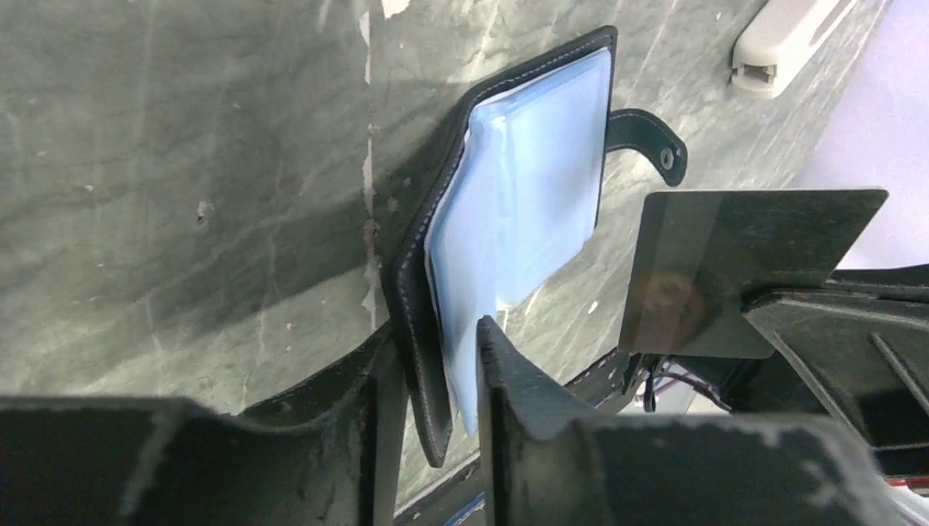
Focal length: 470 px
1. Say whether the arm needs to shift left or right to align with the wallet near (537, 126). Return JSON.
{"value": "right"}
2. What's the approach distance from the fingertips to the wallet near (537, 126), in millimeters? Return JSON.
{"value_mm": 65}
